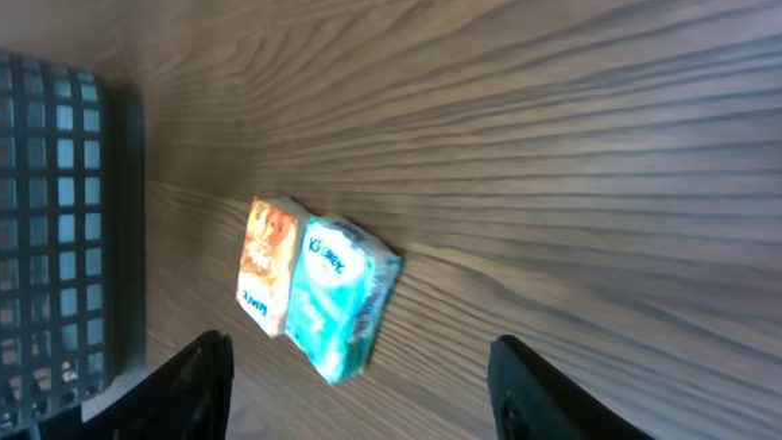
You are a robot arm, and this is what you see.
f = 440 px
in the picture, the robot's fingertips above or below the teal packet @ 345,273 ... Below.
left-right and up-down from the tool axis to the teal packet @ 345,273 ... 0.5in to the left, 2.1in down.
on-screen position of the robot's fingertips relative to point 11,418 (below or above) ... Above.
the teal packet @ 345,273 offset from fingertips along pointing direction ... 4.2in.
